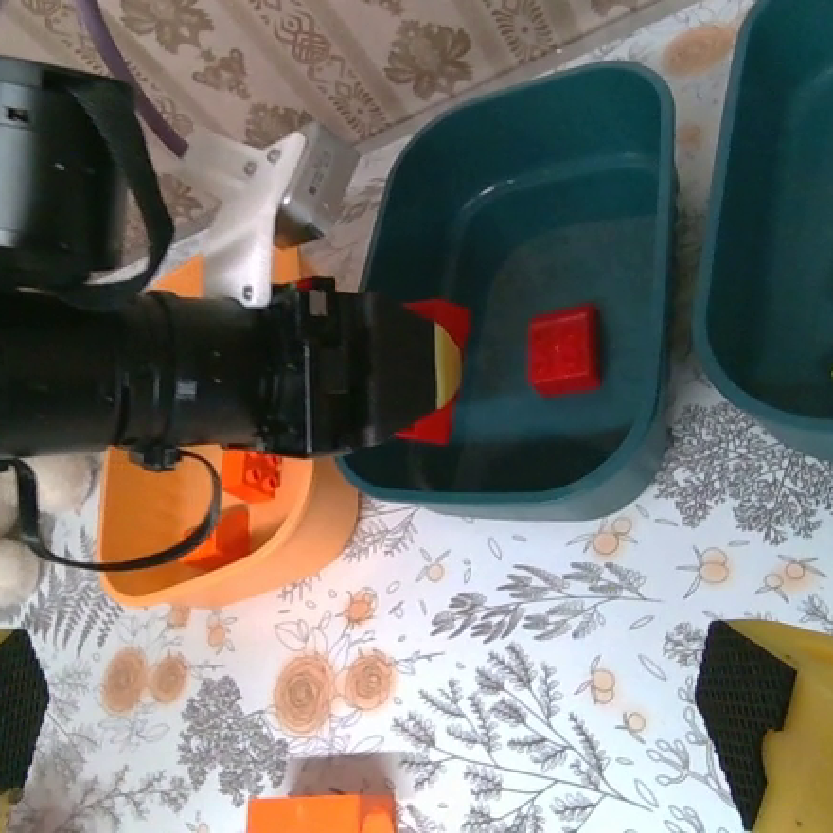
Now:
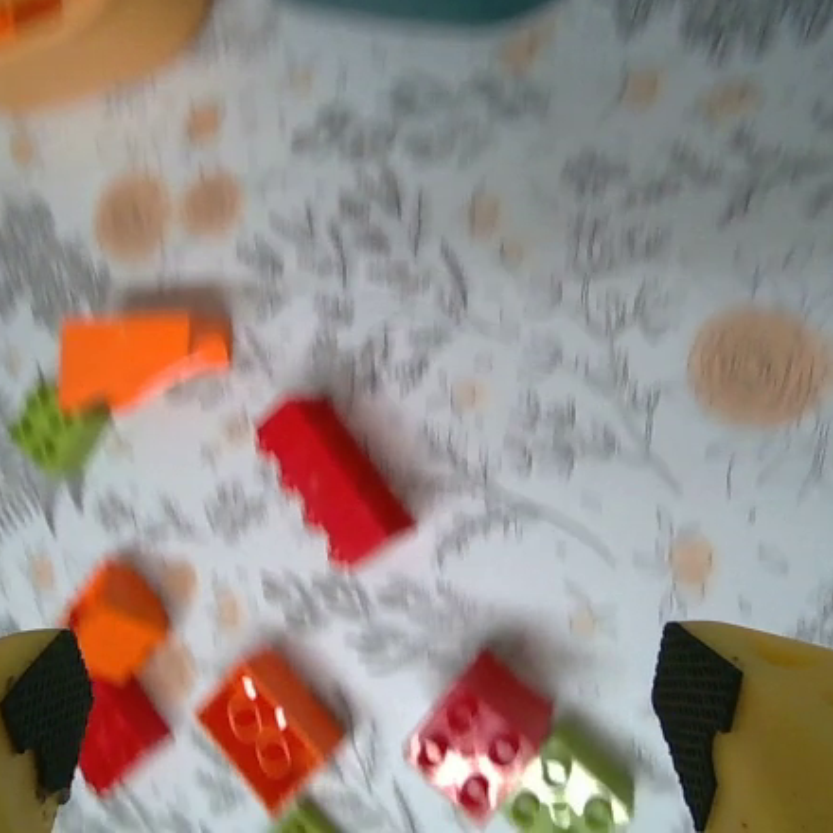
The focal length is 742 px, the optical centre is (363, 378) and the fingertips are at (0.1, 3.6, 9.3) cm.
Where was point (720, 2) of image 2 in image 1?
[761, 497]
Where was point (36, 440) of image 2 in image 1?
out of view
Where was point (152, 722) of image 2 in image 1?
out of view
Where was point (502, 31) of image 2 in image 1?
[592, 526]
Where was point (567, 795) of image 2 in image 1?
out of view
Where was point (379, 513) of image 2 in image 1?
out of view
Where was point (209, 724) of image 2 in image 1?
out of view
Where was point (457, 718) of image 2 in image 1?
out of view
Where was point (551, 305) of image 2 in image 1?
[681, 769]
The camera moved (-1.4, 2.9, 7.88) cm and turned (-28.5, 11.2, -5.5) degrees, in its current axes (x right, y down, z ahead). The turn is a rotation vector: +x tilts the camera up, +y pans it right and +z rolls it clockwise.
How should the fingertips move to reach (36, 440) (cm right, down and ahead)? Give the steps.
In image 1: out of view, so can't triangulate
Estimated depth ≈ 31.8 cm
Right of the camera = (x - centre x) · depth / focal length = (36 - 363) · 31.8 / 742 = -14.0 cm
Down from the camera = (y - centre y) · depth / focal length = (440 - 378) · 31.8 / 742 = 2.7 cm
Offset = (right, down, depth) - fingertips = (-14.0, 2.7, 31.8) - (0.1, 3.6, 9.3) = (-14.1, -0.9, 22.5) cm
Between the fingers? no
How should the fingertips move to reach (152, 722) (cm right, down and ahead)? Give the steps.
In image 1: out of view, so can't triangulate
Estimated depth ≈ 30.4 cm
Right of the camera = (x - centre x) · depth / focal length = (152 - 363) · 30.4 / 742 = -8.6 cm
Down from the camera = (y - centre y) · depth / focal length = (722 - 378) · 30.4 / 742 = 14.1 cm
Offset = (right, down, depth) - fingertips = (-8.6, 14.1, 30.4) - (0.1, 3.6, 9.3) = (-8.7, 10.5, 21.1) cm
Between the fingers? no
